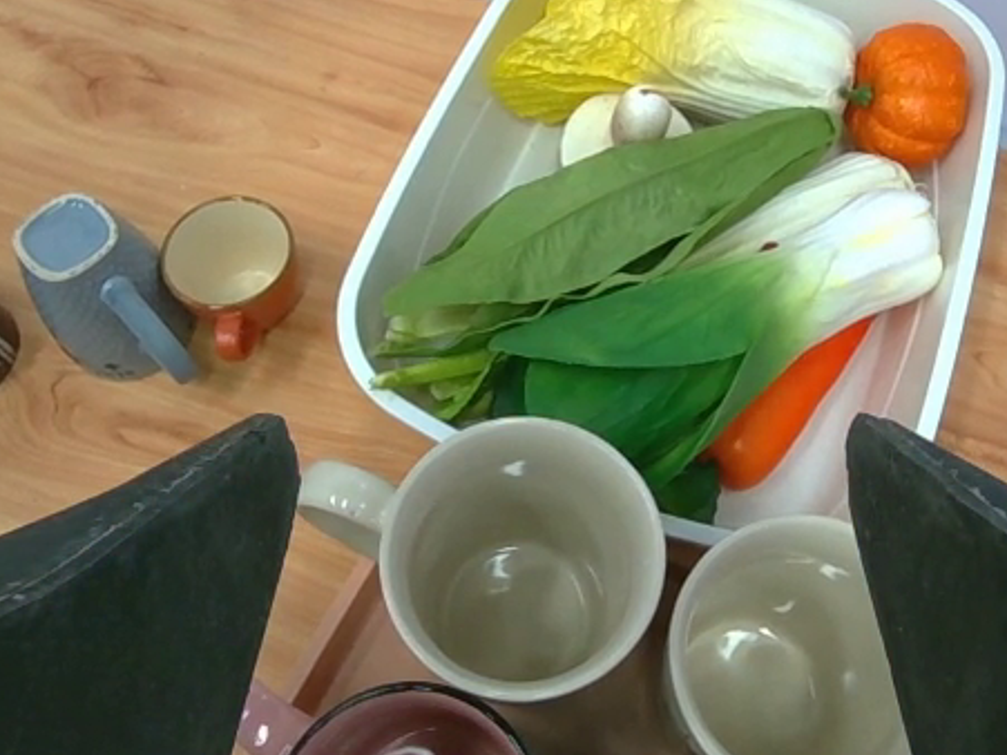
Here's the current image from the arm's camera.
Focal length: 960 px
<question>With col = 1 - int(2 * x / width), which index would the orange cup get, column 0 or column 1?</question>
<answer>column 1</answer>
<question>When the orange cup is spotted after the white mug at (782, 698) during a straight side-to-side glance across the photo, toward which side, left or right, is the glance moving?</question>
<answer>left</answer>
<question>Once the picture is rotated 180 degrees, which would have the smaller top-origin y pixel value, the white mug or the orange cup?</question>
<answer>the white mug</answer>
